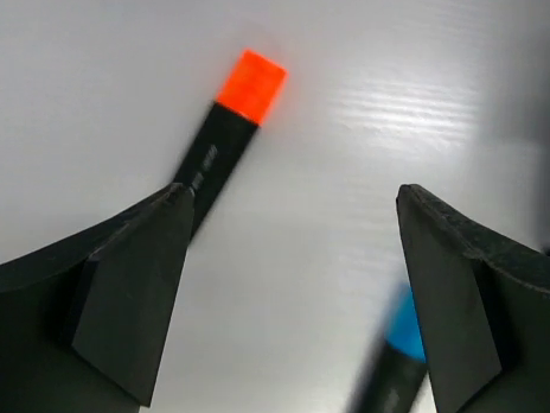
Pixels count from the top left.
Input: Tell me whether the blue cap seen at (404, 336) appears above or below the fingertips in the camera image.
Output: In the camera image, the blue cap seen at (404, 336) is below the fingertips.
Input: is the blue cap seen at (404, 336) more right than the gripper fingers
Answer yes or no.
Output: yes
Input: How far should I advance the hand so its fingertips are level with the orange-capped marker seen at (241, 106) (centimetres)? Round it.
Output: About 8 centimetres.
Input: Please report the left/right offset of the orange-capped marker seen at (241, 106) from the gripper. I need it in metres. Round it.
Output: Estimate: 0.03 metres to the left.
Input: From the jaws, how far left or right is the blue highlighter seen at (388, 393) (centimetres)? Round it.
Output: That's 4 centimetres to the right.
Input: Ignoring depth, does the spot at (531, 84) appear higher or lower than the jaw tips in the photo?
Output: The spot at (531, 84) is higher in the photo.
